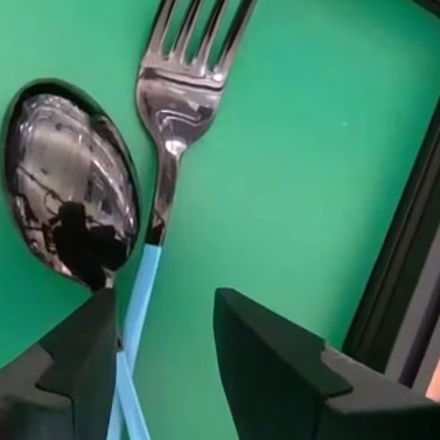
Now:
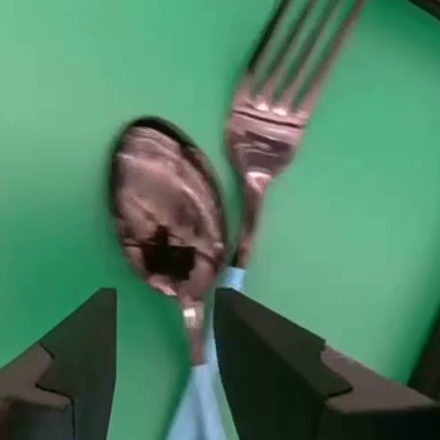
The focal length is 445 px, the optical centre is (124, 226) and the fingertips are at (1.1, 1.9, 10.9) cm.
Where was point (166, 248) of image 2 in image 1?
[83, 228]
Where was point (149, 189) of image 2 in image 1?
[54, 164]
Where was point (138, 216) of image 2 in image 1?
[40, 194]
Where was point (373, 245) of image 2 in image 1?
[300, 212]
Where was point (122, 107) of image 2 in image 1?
[23, 69]
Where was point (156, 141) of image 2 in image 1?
[62, 111]
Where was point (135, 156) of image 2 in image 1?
[38, 127]
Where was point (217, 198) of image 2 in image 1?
[128, 172]
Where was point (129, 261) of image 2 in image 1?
[32, 246]
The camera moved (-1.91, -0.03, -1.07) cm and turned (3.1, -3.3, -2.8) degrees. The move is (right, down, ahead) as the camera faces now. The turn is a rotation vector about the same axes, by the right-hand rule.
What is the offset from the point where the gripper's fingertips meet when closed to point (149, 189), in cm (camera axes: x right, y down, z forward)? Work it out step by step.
Same point in image 1: (54, 164)
Lens distortion: small
Corrected for the turn = (54, 164) rotated by (-3.1, 3.3, 2.8) degrees = (83, 186)
Shift in x = 83 - 149 = -66 px
Pixels from centre = 83 - 124 = -41 px
Depth = (focal length × move right - pixels from centre × move ahead) / shift = (445 × (-1.91) - (-41) × (-1.07)) / (-66) = (-849.95 - 43.87) / (-66) = -893.82 / (-66) = 13.5 cm
Right of the camera = (x - centre x) × depth / focal length = (149 - 124) × 13.5 / 445 = 0.8 cm
Down from the camera = (y - centre y) × depth / focal length = (189 - 226) × 13.5 / 445 = -1.1 cm
From the fingertips = (right, down, depth) - fingertips = (0.8, -1.1, 13.5) - (1.1, 1.9, 10.9) = (-0.3, -3.0, 2.6) cm
If I closed now, would that point be between the fingertips? no
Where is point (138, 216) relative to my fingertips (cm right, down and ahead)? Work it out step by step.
Same point in image 1: (40, 194)
Lens distortion: small
Corrected for the turn = (40, 194) rotated by (-3.1, 3.3, 2.8) degrees = (68, 215)
Shift in x = 68 - 138 = -70 px
Pixels from centre = 68 - 124 = -56 px
Depth = (focal length × move right - pixels from centre × move ahead) / shift = (445 × (-1.91) - (-56) × (-1.07)) / (-70) = (-849.95 - 59.92) / (-70) = -909.87 / (-70) = 13.0 cm
Right of the camera = (x - centre x) × depth / focal length = (138 - 124) × 13.0 / 445 = 0.4 cm
Down from the camera = (y - centre y) × depth / focal length = (216 - 226) × 13.0 / 445 = -0.3 cm
From the fingertips = (right, down, depth) - fingertips = (0.4, -0.3, 13.0) - (1.1, 1.9, 10.9) = (-0.7, -2.2, 2.1) cm
If I closed now, would that point be between the fingertips? no
